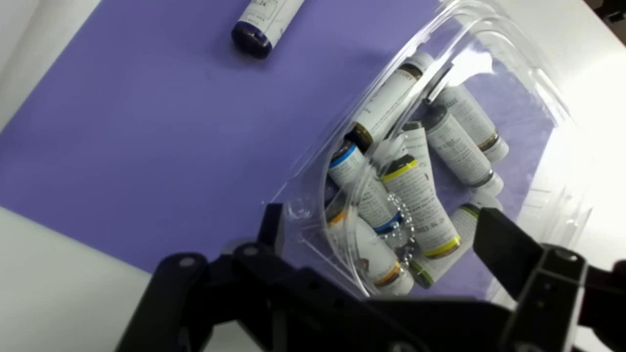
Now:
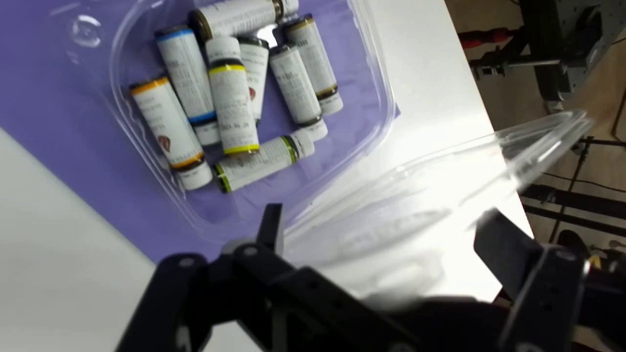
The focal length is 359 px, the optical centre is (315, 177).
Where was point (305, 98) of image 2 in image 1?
[474, 158]
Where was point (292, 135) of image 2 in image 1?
[473, 201]
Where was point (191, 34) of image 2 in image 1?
[356, 147]
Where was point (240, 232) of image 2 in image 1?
hidden
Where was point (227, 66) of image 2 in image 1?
[404, 167]
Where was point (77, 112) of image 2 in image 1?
hidden
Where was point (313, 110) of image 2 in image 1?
[485, 167]
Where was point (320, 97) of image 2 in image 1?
[483, 148]
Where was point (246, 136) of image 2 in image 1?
[447, 231]
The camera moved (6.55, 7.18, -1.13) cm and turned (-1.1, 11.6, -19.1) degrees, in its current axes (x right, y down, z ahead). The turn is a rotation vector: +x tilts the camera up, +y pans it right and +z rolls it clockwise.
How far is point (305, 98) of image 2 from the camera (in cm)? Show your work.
In image 1: (474, 158)
Lens distortion: small
Without the rotation = (474, 158) rotated by (1.1, -11.6, 19.1) degrees = (393, 191)
Parallax in y = 191 − 98 = 93 px
Pixels from centre = 191 − 177 = 14 px
Depth = (focal length × move down − pixels from centre × move ahead) ÷ parallax = (359 × 7.18 − 14 × (-1.13)) ÷ 93 = (2577.62 − (-15.82)) ÷ 93 = 2593.44 ÷ 93 = 27.9 cm
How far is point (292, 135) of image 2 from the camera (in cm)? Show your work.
In image 1: (473, 201)
Lens distortion: small
Without the rotation = (473, 201) rotated by (1.1, -11.6, 19.1) degrees = (379, 229)
Parallax in y = 229 − 135 = 94 px
Pixels from centre = 229 − 177 = 52 px
Depth = (focal length × move down − pixels from centre × move ahead) ÷ parallax = (359 × 7.18 − 52 × (-1.13)) ÷ 94 = (2577.62 − (-58.76)) ÷ 94 = 2636.38 ÷ 94 = 28.0 cm
